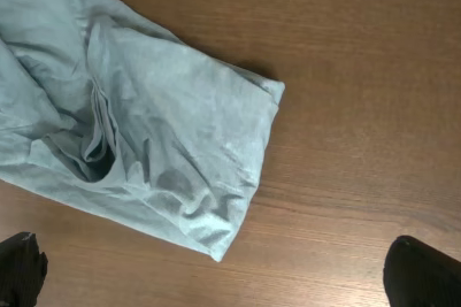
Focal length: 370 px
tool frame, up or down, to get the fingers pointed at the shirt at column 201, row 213 down
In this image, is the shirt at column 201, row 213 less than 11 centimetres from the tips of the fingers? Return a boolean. false
